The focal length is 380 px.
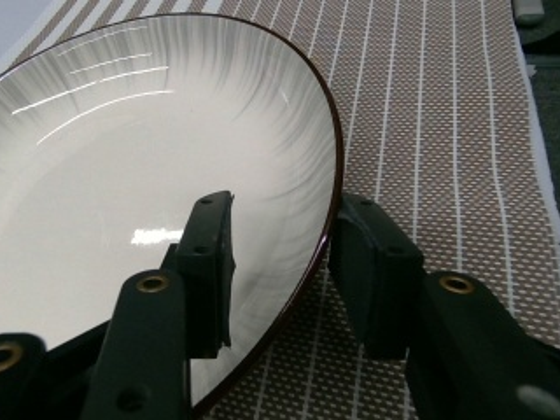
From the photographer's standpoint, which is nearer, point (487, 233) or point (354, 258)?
point (354, 258)

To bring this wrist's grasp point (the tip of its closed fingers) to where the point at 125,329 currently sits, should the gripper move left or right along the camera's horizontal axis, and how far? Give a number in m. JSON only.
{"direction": "left", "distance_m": 0.024}

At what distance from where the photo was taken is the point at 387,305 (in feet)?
0.24

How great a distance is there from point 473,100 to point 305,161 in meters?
0.08

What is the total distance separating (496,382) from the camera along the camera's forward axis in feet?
0.17

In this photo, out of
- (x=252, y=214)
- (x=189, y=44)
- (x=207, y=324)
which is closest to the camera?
(x=207, y=324)

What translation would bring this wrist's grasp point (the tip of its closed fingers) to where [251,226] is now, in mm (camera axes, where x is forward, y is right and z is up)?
(16, -10, 3)

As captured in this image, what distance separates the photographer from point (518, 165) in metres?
0.14

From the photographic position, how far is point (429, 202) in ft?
0.44

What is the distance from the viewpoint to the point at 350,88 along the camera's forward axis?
6.63 inches

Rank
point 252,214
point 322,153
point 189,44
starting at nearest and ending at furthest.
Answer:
point 322,153, point 252,214, point 189,44

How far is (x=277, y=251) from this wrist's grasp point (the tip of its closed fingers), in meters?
0.004

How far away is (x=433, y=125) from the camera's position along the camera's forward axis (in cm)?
15.1

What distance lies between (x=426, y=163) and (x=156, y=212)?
0.350 feet

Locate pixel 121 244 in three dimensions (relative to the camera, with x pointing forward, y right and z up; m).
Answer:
(0.149, -0.064, -0.014)

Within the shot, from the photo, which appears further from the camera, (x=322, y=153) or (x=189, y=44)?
(x=189, y=44)

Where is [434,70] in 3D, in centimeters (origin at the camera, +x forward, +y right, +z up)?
(16.7, 6.5, 5.9)

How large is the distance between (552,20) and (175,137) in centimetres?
135.6

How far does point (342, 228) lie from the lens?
0.299 ft

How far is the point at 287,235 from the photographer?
0.370ft

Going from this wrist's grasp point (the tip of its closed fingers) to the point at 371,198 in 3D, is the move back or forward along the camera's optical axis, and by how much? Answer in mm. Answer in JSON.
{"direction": "forward", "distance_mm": 25}

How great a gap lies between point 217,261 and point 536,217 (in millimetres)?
107

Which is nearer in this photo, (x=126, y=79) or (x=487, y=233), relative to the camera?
(x=487, y=233)

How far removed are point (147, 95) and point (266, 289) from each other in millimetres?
119

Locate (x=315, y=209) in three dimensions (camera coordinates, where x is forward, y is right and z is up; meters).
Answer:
(0.103, 0.009, 0.000)

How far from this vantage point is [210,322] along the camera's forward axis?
7.5 centimetres

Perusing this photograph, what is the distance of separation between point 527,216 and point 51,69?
202 mm
